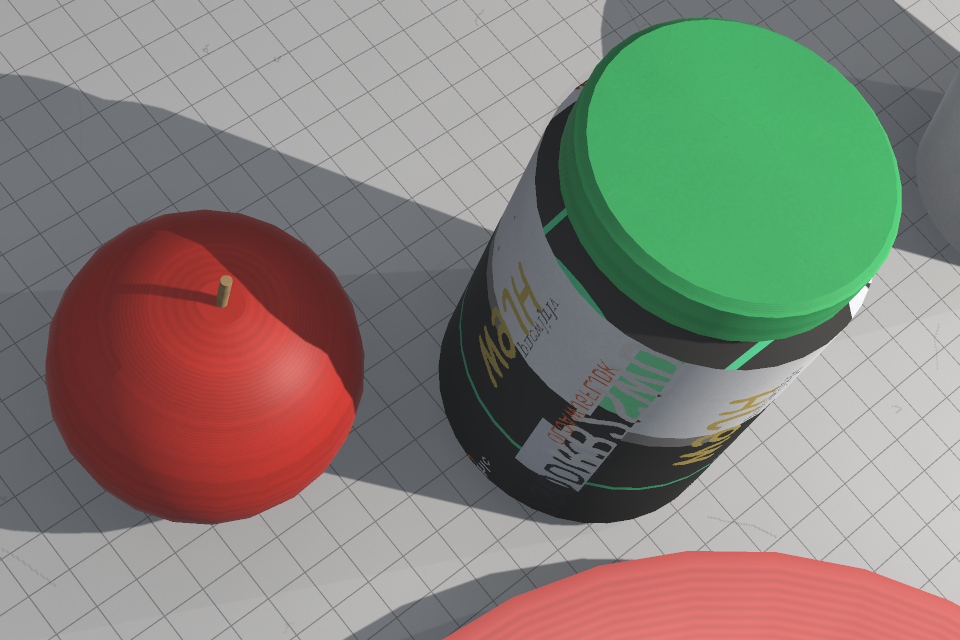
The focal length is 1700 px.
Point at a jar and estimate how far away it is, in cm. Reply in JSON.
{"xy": [666, 267], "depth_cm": 32.2}
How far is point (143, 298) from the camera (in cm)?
35.6
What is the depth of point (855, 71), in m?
0.513
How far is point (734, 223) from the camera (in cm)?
33.0
